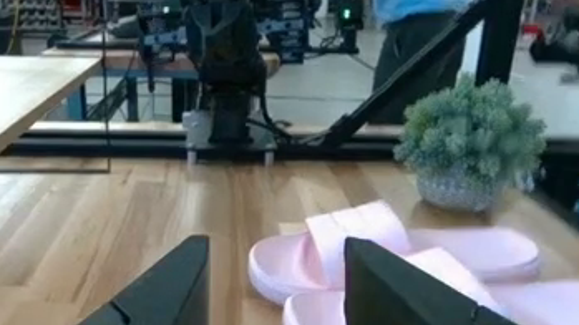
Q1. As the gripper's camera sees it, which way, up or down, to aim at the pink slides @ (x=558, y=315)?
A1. To face the pink slides @ (x=558, y=315) head-on, the arm should shift in its camera frame down.

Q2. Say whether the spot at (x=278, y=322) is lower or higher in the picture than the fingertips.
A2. The spot at (x=278, y=322) is lower in the picture.

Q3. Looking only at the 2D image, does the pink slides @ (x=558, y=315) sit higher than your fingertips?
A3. No.

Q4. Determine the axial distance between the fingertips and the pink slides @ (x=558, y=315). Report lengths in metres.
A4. The along-axis distance from the fingertips to the pink slides @ (x=558, y=315) works out to 0.224 metres.

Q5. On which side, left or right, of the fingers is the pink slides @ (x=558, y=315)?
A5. With the gripper as reference, the pink slides @ (x=558, y=315) sits to the right.

